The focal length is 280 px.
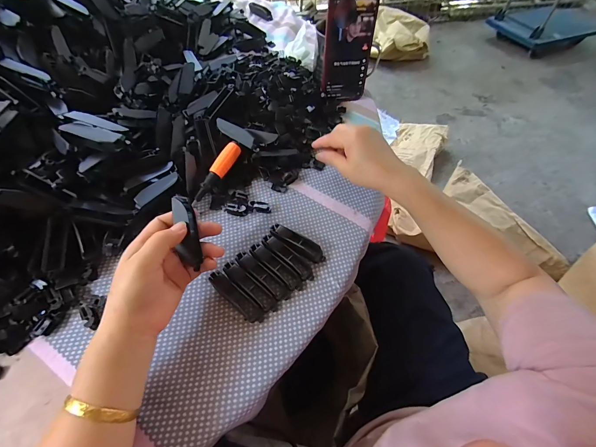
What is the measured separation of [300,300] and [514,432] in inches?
8.42

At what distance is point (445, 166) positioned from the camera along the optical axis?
1.623 m

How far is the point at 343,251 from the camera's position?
0.354 m

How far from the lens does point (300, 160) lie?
1.391 ft

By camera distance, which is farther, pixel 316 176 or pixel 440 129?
pixel 440 129

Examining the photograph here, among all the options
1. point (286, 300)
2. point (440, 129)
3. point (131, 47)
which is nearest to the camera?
point (286, 300)

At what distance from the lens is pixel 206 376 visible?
27.5 cm

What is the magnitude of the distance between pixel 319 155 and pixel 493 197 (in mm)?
1160

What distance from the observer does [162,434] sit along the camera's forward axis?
24.7 centimetres

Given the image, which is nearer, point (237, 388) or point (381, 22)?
point (237, 388)

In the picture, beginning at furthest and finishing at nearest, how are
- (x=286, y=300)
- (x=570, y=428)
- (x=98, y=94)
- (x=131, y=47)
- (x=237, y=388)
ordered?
(x=131, y=47), (x=98, y=94), (x=286, y=300), (x=237, y=388), (x=570, y=428)

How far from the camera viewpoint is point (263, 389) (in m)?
0.274

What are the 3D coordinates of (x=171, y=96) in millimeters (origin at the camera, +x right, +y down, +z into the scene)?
(-183, -184, 409)

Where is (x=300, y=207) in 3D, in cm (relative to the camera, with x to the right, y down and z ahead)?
(0.3, -2.2, 38.7)

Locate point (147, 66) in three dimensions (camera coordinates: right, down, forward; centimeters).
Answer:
(-22.1, -23.1, 41.4)

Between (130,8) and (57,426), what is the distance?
57.8 cm

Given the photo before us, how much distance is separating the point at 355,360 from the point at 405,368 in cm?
10.3

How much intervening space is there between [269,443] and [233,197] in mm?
419

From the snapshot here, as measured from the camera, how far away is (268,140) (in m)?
0.406

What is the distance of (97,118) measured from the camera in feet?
1.109

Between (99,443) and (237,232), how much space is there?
0.227 metres

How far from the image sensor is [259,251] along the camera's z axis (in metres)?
0.332
